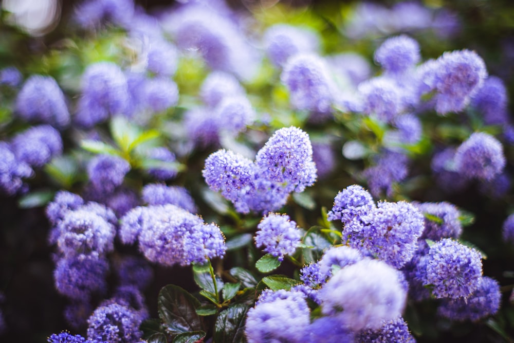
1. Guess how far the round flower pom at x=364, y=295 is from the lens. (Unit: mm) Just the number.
135
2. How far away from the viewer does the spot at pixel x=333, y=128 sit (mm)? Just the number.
241
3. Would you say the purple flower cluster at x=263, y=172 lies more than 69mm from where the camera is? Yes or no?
Yes
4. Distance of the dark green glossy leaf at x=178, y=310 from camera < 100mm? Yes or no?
No
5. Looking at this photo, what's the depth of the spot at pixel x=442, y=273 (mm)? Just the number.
161
